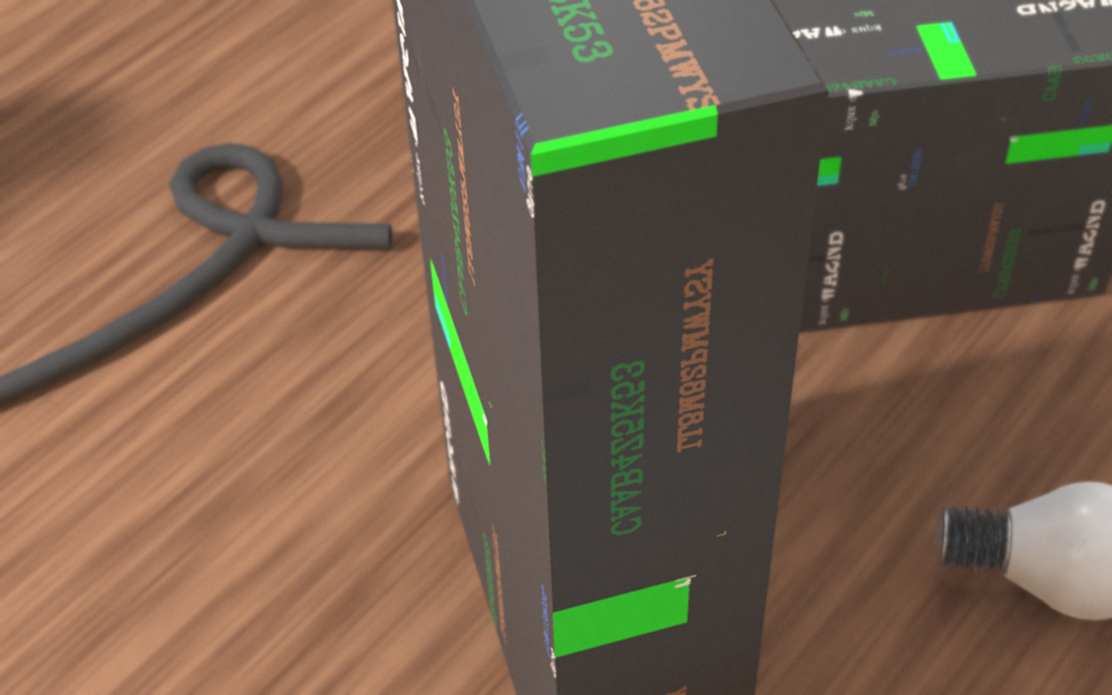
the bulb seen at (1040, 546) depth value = 348 millimetres
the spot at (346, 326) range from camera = 422 millimetres
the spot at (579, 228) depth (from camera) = 208 millimetres
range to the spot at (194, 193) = 446 millimetres
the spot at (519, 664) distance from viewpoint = 333 millimetres
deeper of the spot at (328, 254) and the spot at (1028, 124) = the spot at (328, 254)
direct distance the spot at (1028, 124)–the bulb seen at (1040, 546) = 93 millimetres
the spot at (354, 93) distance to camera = 480 millimetres
